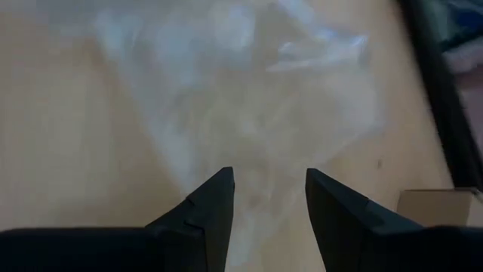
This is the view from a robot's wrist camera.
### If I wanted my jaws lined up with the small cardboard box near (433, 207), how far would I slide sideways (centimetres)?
right 12.9 cm

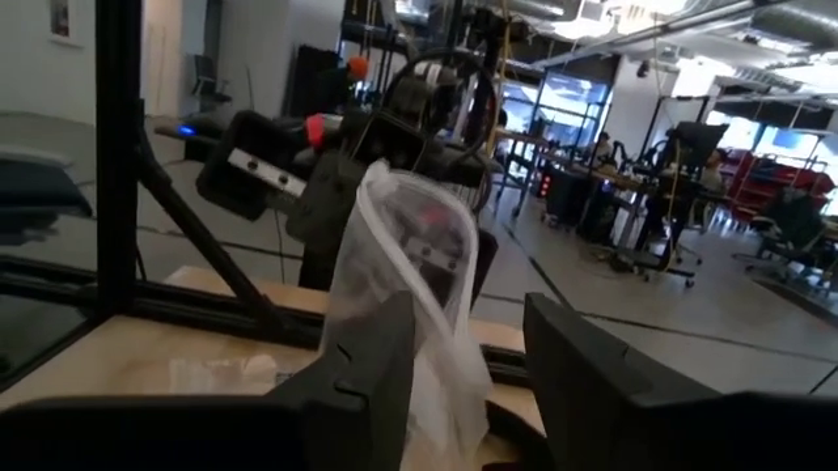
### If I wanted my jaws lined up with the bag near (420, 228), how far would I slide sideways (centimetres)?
left 1.1 cm

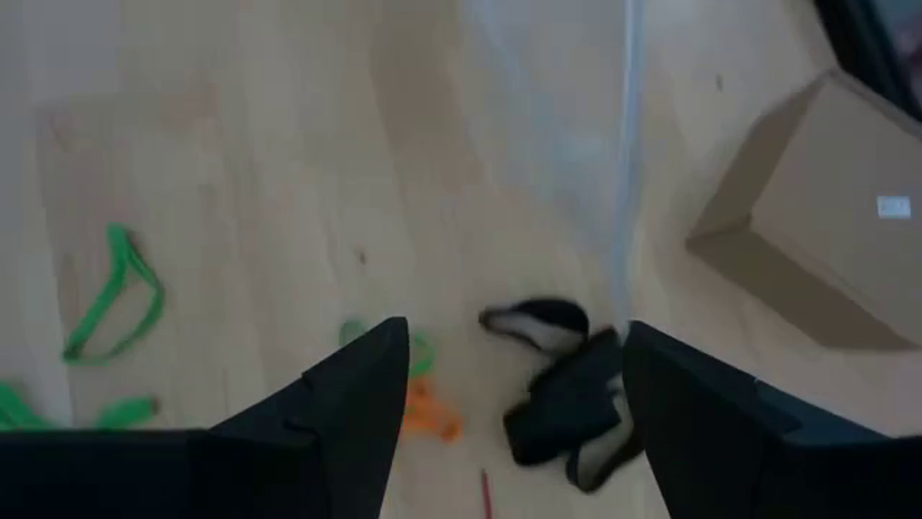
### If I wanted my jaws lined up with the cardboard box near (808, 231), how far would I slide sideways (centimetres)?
right 15.5 cm

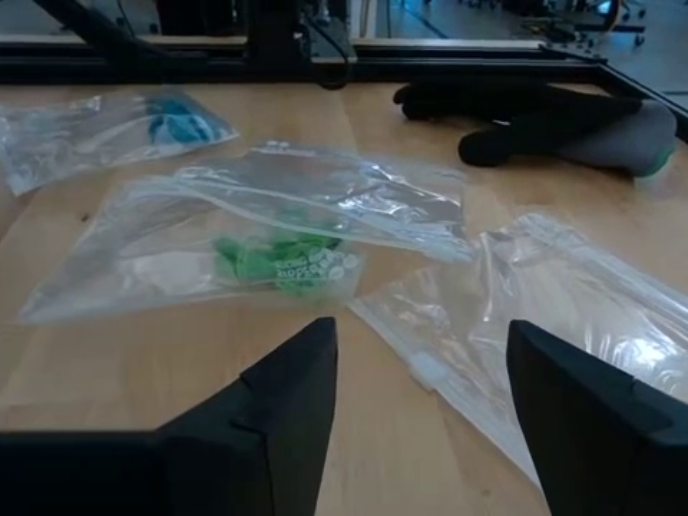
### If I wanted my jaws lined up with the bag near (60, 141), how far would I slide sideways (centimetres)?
left 24.4 cm

